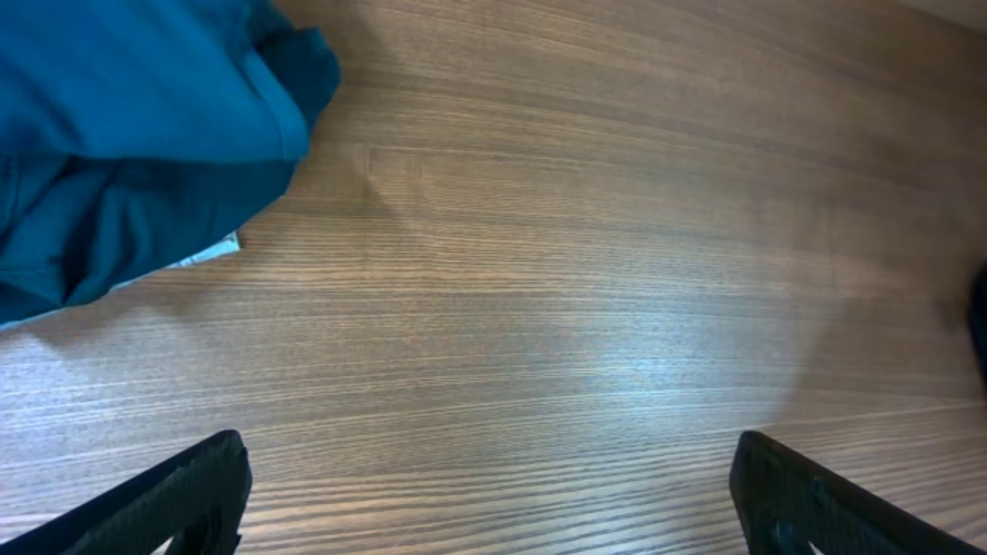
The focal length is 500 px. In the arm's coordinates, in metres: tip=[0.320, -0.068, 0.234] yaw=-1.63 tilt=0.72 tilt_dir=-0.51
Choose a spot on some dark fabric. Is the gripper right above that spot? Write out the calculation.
Dark fabric: pixel (104, 218)
Spot straight below the gripper: (354, 395)
Offset right in the image ≈ -0.122 m
Offset up in the image ≈ 0.081 m
Image right, in the arm's axes = (cos(yaw), sin(yaw)) = (cos(-1.63), sin(-1.63)) = (-0.059, -0.998)
Image up, in the arm's axes = (-sin(yaw), cos(yaw)) = (0.998, -0.059)
Move = offset right × image right + offset up × image up = -0.122 × (-0.059, -0.998) + 0.081 × (0.998, -0.059) = (0.088, 0.117) m
Target = tip + move = (0.320, -0.068) + (0.088, 0.117) = (0.408, 0.049) m
Distance to move = √(0.088² + 0.117²) = 0.146 m
Lined up (within 0.02 m)? 0.146 ≥ 0.02, so no
